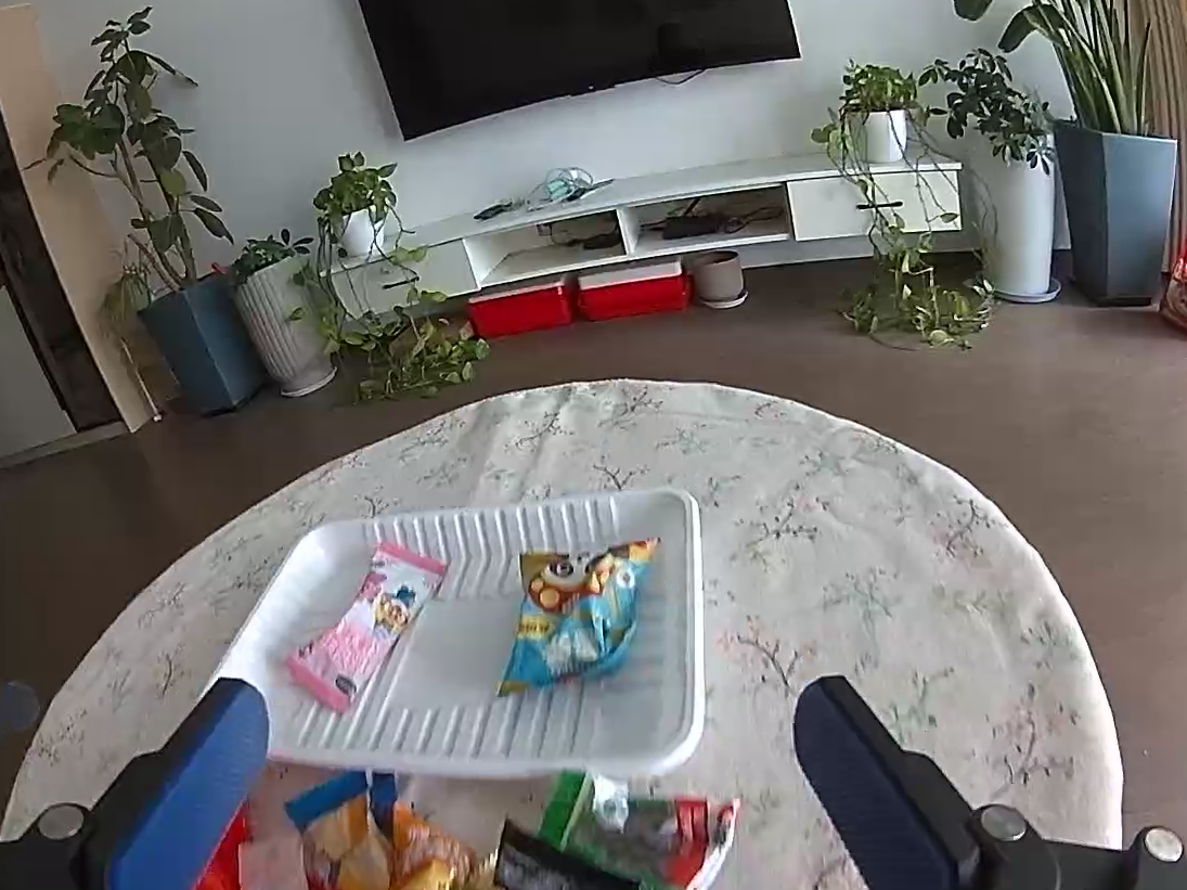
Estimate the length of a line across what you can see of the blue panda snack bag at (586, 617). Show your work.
True size ≈ 5.7 cm
Edge pixels: (520, 608), (633, 625)
Size in the image = sqrt((633 - 520)^2 + (625 - 608)^2) = 114 px
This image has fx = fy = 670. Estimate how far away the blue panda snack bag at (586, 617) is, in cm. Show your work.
Depth = focal length * true size / size in the image = 670 * 5.7 / 114 = 33.5 cm
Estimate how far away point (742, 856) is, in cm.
22.4
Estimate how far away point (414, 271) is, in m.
2.05
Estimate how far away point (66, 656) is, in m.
1.44
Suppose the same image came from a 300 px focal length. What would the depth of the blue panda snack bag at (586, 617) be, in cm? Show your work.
Depth = focal length * true size / size in the image = 300 * 5.7 / 114 = 15.0 cm
